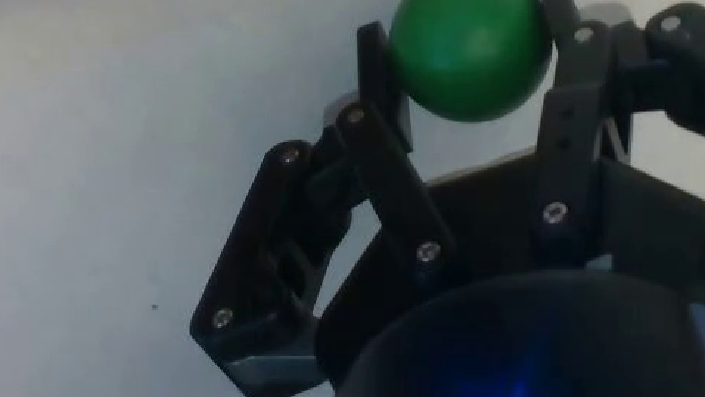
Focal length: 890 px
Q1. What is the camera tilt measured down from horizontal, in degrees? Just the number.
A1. 52

